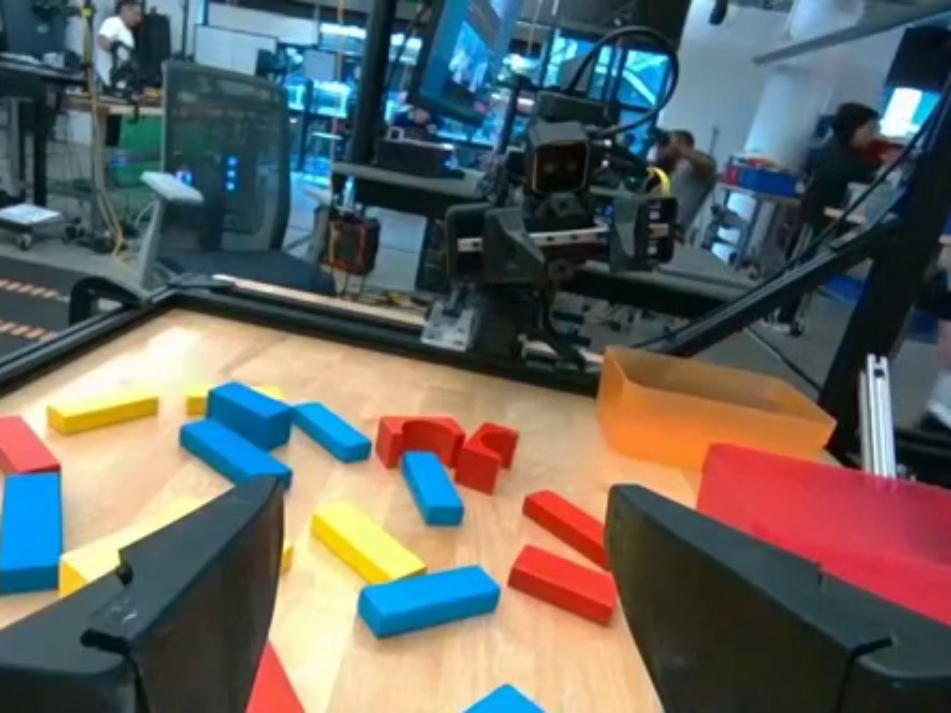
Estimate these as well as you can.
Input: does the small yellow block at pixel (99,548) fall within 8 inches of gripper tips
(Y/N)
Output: N.
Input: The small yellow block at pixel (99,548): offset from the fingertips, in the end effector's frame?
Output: Left by 6.0 inches / down by 5.0 inches / forward by 7.4 inches.
